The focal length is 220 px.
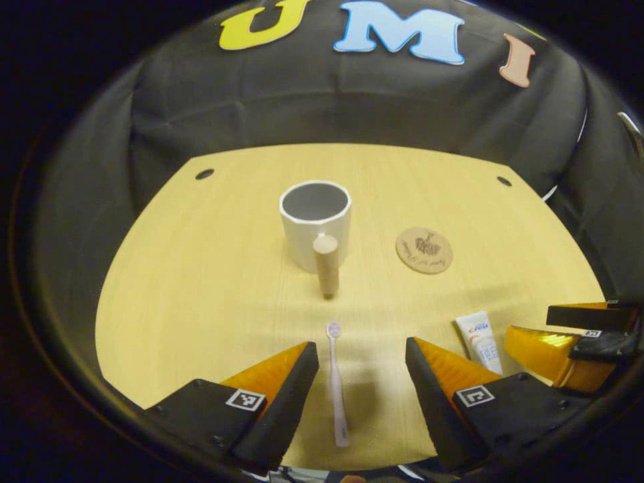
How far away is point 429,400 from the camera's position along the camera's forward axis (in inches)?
2.65

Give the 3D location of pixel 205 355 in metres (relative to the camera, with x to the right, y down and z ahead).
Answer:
(-0.155, 0.159, 0.207)

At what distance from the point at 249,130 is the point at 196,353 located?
0.665 m

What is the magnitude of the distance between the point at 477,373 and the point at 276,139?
73.1cm

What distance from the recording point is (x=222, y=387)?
0.235 feet

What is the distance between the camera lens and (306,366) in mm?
117

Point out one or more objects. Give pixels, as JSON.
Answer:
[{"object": "round brown coaster", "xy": [424, 249]}, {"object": "pale wooden worktop", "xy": [205, 268]}, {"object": "slim pink toothbrush", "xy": [337, 384]}, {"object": "wooden peg handle", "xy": [329, 268]}]

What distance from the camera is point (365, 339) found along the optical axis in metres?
0.211

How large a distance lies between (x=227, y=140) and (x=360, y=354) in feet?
2.454

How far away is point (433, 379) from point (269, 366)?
3.67 inches

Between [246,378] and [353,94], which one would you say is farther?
[353,94]

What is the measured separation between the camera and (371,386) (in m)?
0.175

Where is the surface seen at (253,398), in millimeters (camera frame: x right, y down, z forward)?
(-34, 76, 66)

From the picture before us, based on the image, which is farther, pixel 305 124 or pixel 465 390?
pixel 305 124

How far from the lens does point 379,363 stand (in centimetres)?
19.1

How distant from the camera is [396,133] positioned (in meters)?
0.540

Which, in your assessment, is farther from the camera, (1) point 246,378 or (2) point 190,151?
(2) point 190,151

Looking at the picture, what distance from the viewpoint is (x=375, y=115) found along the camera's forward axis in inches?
19.73
